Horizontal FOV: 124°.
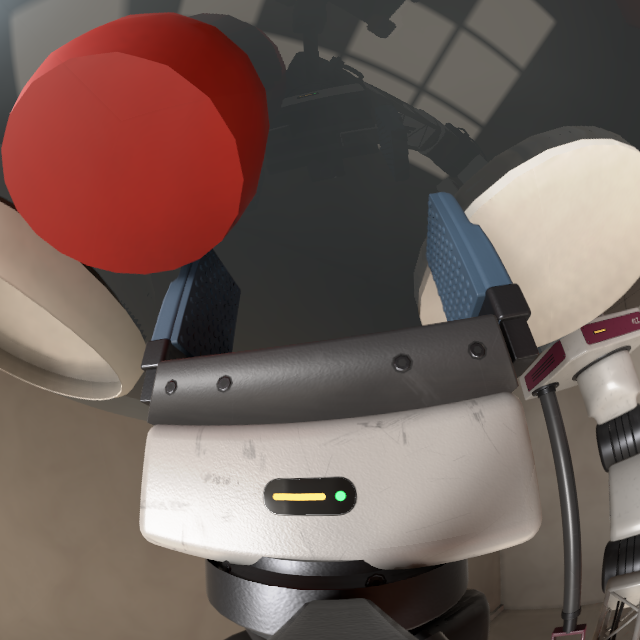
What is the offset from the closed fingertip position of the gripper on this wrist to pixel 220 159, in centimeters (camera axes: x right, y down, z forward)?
(-2.5, -0.7, -6.5)

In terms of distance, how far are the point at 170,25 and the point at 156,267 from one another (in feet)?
0.262

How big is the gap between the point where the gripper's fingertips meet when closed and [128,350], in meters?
0.187

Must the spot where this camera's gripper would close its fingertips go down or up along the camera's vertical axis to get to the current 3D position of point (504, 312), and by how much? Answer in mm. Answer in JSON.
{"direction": "down", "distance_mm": 31}

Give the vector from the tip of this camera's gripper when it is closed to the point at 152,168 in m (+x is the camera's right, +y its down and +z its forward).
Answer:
(-0.044, -0.006, -0.067)

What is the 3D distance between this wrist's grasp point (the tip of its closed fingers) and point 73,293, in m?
0.162

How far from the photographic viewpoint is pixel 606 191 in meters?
0.105

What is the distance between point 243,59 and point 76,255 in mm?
86

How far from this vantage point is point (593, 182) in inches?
4.04

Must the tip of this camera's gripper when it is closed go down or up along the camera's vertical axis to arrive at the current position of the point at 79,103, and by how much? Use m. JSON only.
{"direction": "up", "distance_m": 0.016}

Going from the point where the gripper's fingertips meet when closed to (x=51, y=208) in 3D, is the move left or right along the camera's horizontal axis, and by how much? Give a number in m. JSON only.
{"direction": "left", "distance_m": 0.084}

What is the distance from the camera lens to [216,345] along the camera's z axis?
0.116m

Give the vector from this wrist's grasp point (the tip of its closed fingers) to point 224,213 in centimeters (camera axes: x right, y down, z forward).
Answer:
(-2.8, 0.2, -4.9)

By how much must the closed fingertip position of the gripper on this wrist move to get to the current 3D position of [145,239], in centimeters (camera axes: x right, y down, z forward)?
(-5.7, 0.7, -4.6)

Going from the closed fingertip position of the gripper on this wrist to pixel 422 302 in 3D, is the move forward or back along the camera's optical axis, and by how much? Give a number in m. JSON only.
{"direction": "forward", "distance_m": 0.078}

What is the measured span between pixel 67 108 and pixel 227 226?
0.059 m

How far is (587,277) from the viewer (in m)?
0.169

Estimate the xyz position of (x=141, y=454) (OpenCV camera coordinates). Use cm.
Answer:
(-87.3, 65.8, 115.3)

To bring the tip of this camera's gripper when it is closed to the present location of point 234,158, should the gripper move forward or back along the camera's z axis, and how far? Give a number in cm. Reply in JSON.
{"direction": "back", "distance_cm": 6.4}

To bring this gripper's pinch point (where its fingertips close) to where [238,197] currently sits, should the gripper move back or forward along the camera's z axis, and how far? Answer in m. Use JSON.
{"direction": "back", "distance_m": 0.053}
